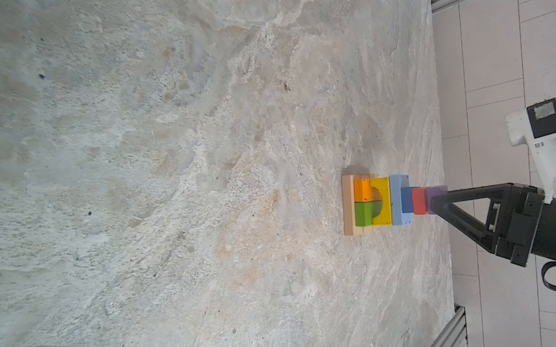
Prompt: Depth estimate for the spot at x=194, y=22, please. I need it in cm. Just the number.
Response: 28.5

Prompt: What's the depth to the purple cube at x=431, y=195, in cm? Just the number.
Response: 34.5

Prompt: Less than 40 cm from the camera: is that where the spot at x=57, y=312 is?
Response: Yes

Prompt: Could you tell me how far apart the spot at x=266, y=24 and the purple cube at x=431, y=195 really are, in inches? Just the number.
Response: 10.1

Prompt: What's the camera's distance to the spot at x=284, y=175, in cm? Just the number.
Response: 33.7

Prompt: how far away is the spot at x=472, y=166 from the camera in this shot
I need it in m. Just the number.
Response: 0.709

